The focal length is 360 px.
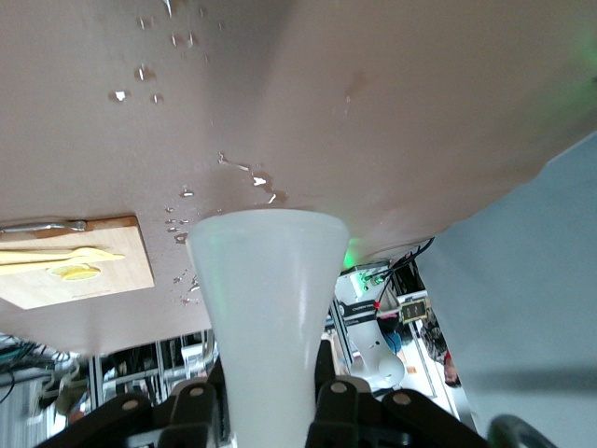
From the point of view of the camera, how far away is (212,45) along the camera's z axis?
28.0 centimetres

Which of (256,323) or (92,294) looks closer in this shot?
(256,323)

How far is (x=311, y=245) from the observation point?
0.415 ft

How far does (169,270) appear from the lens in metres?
0.771

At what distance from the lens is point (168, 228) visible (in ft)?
1.876

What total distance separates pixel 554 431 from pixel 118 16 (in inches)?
80.30

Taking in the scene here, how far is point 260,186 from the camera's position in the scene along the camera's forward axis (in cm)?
52.1

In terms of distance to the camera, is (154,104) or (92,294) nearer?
(154,104)

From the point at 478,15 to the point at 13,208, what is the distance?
53.0 centimetres

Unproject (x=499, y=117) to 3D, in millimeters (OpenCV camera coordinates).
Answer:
(286, -156, 515)

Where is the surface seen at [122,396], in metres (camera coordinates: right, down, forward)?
(-0.054, 0.052, 0.109)

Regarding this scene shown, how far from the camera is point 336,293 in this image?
131.7 cm

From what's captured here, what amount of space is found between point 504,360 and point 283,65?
1897 millimetres

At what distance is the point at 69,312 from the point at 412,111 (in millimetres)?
888

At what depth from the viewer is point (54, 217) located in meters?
0.452

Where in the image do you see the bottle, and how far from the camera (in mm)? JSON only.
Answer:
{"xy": [270, 317], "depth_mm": 121}

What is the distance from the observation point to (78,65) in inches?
10.49
